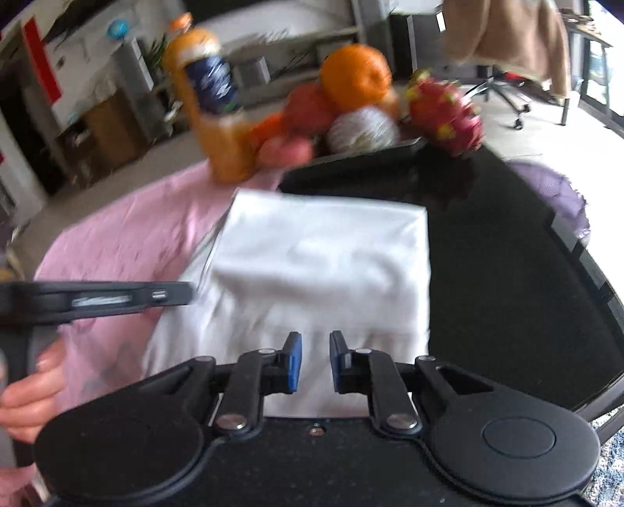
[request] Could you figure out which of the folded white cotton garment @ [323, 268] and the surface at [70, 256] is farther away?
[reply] surface at [70, 256]
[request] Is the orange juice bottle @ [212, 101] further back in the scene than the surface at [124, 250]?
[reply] No.
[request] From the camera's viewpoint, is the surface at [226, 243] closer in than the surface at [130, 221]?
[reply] Yes.
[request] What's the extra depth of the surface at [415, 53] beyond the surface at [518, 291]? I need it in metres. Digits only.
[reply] 1.385
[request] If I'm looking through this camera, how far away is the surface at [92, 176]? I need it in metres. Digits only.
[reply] 1.900
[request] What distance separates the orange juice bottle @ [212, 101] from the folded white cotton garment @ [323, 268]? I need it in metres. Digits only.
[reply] 0.279
